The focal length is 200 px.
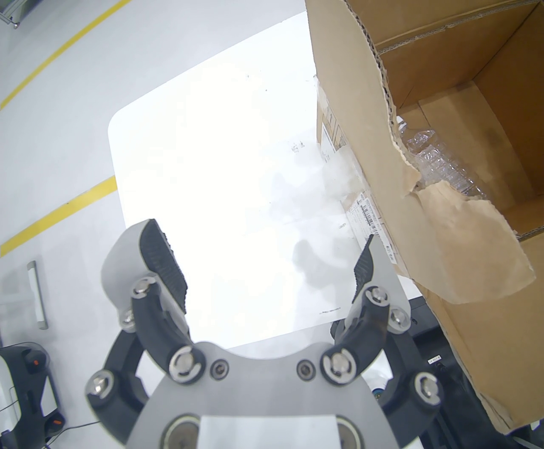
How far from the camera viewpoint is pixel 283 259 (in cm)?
36.8

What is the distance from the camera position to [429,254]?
0.11 m

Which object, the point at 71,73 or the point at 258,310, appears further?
the point at 71,73

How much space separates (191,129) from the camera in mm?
428

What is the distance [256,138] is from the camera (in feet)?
1.30

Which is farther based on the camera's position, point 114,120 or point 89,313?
point 89,313

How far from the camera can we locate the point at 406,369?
0.07 m

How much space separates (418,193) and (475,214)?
2.8cm

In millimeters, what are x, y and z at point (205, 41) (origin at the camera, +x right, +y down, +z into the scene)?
(-359, -1111, 1163)

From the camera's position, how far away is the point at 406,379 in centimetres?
6.8

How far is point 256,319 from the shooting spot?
14.54 inches

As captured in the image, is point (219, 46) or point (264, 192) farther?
point (219, 46)

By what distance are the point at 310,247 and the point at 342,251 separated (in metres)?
0.06

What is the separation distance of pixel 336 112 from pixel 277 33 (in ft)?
1.18

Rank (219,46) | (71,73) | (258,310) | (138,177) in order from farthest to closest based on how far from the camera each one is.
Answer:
(71,73) → (219,46) → (138,177) → (258,310)

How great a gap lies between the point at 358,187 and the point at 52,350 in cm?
199.4

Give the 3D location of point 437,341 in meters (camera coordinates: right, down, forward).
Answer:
(0.548, 0.365, 0.603)

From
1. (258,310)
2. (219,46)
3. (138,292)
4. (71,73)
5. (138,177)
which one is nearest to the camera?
(138,292)

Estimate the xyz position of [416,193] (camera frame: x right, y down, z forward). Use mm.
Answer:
(80, -17, 104)

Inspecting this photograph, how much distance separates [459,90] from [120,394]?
0.55m

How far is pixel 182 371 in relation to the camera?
59 millimetres

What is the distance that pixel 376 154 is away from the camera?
0.12 m

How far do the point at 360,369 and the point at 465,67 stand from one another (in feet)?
1.47
